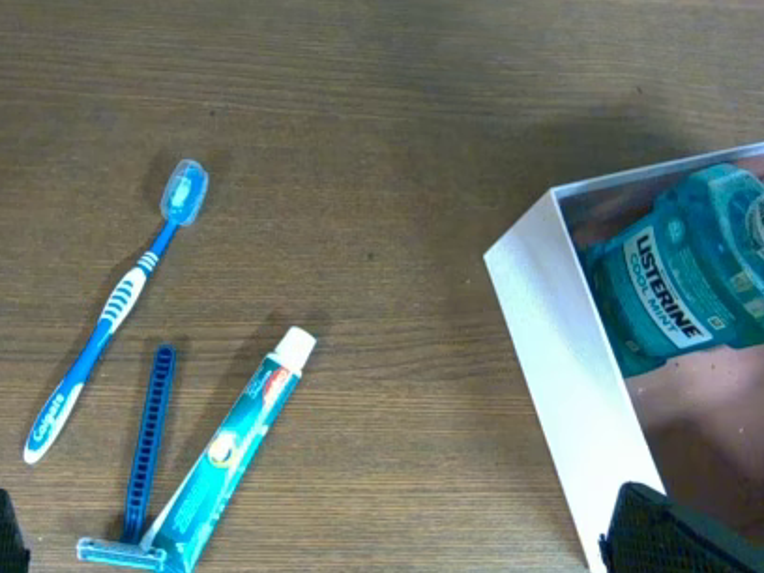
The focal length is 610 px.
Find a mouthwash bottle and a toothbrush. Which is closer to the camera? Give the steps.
Mouthwash bottle: pixel (703, 283), depth ≈ 24.6 cm
Toothbrush: pixel (182, 197), depth ≈ 34.7 cm
Compare the depths: 24.6 < 34.7
Closer: mouthwash bottle
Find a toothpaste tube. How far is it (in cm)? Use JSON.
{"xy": [178, 534], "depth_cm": 30.5}
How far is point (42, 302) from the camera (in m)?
0.345
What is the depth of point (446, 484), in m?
0.335
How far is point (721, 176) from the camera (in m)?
0.242
